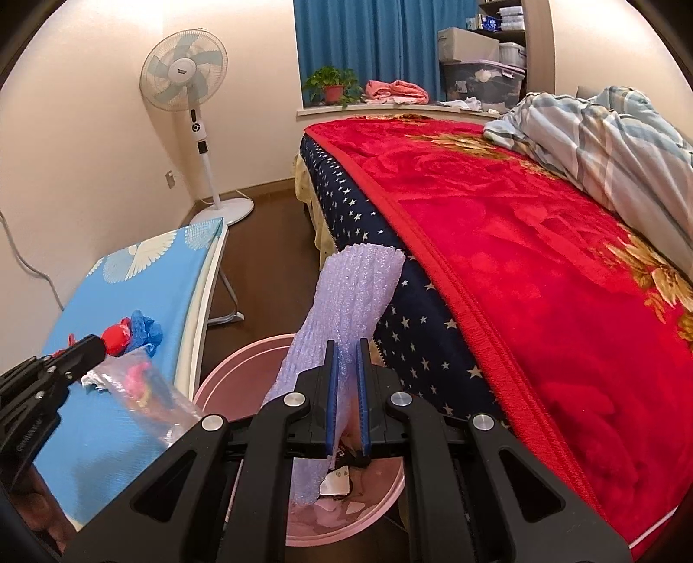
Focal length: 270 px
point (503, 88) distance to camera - 139.2 cm.
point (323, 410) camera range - 7.5 cm.
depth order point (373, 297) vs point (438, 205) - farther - Point (438, 205).
